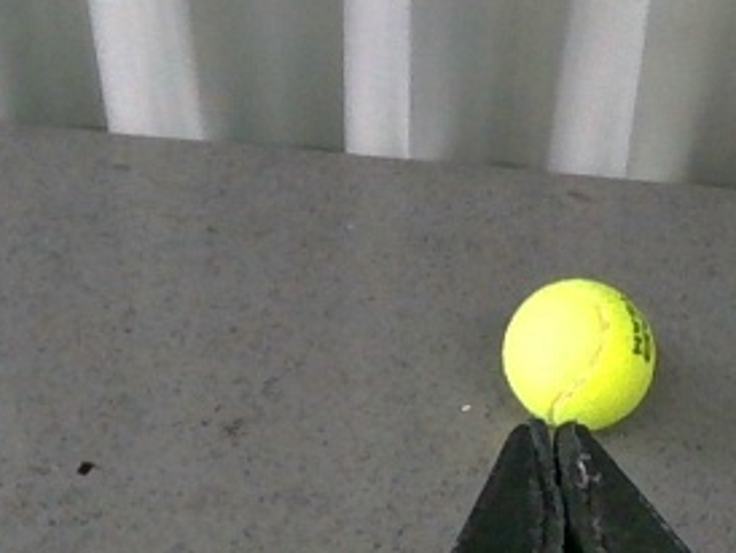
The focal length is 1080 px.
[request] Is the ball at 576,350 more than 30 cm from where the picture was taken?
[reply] Yes
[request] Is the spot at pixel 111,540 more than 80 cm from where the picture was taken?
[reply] No
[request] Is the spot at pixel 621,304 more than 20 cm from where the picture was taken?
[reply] Yes
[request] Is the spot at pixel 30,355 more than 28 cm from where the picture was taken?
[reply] Yes
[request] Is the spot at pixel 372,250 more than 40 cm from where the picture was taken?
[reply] Yes
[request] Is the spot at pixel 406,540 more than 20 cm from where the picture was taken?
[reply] Yes
